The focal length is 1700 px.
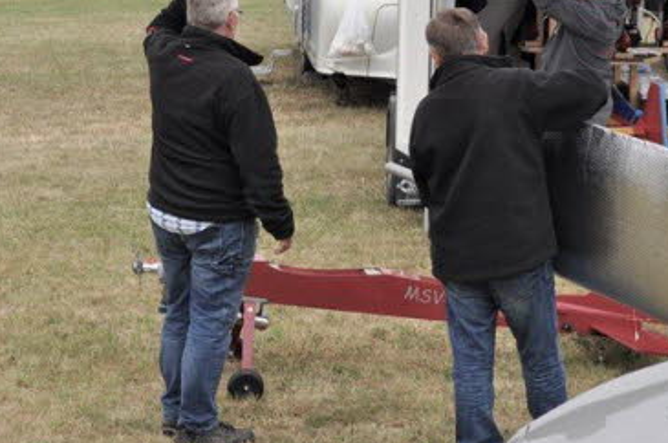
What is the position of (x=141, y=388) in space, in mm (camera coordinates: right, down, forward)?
(-840, 731, 7446)

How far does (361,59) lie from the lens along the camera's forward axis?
15086 mm

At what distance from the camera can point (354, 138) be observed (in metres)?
14.1

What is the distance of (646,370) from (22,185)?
8.05 m

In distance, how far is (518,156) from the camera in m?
5.76

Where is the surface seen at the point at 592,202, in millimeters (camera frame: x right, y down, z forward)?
(908, -68, 6016)

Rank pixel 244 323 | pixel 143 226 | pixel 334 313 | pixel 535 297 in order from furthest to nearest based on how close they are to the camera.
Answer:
pixel 143 226
pixel 334 313
pixel 244 323
pixel 535 297

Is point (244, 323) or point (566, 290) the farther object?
point (566, 290)

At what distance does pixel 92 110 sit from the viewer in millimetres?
15948

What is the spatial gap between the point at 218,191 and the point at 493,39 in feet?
16.9

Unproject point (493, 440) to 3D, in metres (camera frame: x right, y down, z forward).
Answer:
(0.56, 0.77, 6.04)

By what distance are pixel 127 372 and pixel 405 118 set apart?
3.34m

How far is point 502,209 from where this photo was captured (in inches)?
227

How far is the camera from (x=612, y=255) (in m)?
5.98

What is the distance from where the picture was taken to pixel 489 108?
225 inches

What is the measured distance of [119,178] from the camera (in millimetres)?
12373

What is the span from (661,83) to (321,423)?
446 centimetres

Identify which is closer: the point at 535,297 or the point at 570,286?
the point at 535,297

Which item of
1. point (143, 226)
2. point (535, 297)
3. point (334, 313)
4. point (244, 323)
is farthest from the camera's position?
point (143, 226)

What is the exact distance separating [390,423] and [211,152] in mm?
1487

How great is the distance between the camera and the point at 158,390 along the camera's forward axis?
741 centimetres

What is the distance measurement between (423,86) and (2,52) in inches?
447

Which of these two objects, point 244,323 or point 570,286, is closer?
point 244,323
